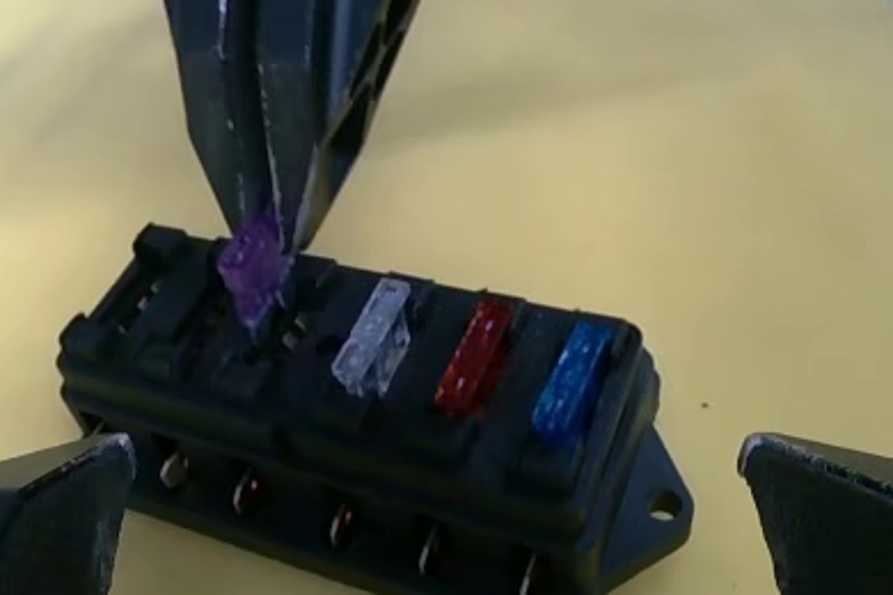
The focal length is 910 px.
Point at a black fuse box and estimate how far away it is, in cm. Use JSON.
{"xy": [502, 532], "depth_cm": 12.9}
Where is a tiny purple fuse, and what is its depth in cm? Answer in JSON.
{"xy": [253, 266], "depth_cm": 13.3}
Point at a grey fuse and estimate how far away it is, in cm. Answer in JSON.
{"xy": [376, 348], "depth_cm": 13.8}
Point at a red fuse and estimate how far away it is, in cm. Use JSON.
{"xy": [468, 383], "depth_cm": 13.3}
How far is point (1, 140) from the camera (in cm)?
23.6
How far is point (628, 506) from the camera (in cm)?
14.5
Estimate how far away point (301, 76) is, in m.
0.113
